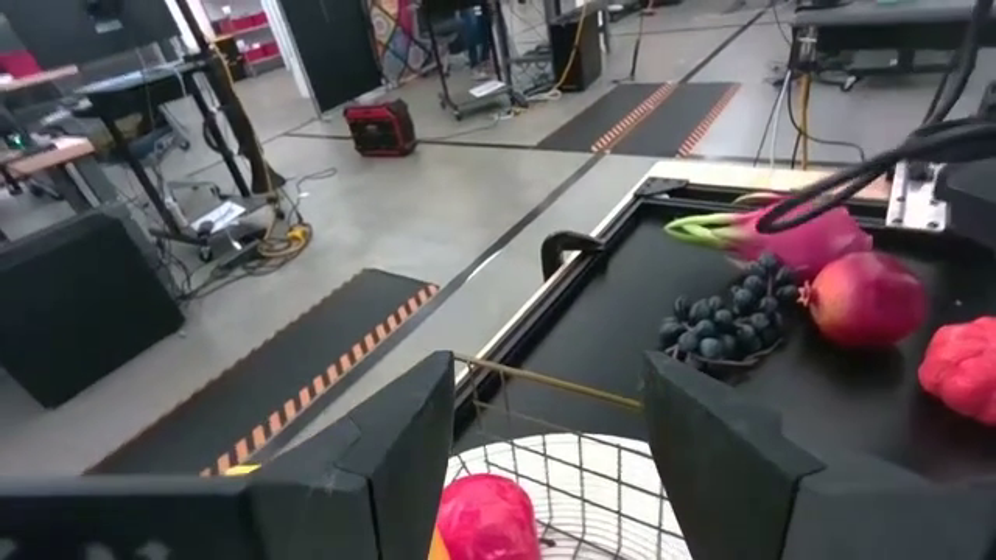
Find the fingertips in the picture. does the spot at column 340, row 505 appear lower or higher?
Lower
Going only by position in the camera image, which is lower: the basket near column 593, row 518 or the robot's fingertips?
The basket near column 593, row 518
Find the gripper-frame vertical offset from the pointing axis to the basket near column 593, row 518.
Down: 0.218 m
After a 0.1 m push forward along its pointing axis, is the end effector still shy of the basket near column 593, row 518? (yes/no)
Yes
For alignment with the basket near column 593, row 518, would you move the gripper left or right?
Right
